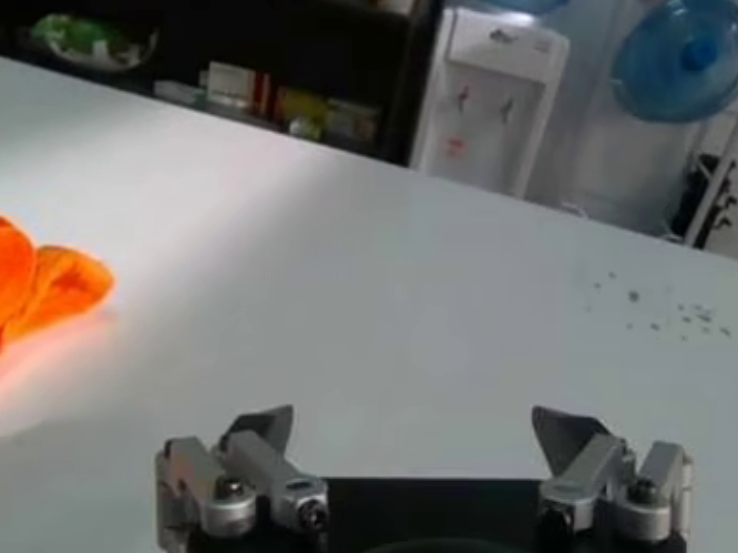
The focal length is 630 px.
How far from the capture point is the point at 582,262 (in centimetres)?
52.5

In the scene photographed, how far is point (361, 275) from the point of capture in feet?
1.418

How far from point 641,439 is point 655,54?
1253 millimetres

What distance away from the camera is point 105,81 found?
1.812 meters

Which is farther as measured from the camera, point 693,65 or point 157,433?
point 693,65

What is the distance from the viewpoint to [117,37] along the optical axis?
188.7 centimetres

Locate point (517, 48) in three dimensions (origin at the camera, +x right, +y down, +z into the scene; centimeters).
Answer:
(33.7, -51.5, 139.7)

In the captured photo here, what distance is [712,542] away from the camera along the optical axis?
0.914ft

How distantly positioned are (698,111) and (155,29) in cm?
157.4

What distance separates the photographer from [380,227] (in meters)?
0.505

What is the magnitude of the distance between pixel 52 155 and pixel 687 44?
1257mm

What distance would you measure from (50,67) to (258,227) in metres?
1.694

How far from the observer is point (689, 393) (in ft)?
1.249

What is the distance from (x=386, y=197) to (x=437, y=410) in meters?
0.280

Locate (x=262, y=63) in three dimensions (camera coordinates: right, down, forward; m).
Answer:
(-0.327, -0.651, 1.914)

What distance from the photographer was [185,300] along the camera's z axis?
1.206 feet

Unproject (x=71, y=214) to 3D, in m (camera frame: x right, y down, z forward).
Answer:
(-0.202, -0.042, 0.427)

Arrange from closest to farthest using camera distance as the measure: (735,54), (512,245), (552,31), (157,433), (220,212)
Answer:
1. (157,433)
2. (220,212)
3. (512,245)
4. (735,54)
5. (552,31)

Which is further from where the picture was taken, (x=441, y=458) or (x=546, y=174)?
(x=546, y=174)

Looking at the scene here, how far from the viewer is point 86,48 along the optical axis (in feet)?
5.821

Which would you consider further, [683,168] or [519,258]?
[683,168]

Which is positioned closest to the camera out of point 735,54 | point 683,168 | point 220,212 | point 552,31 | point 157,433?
point 157,433

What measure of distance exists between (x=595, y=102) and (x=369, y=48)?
66.9cm
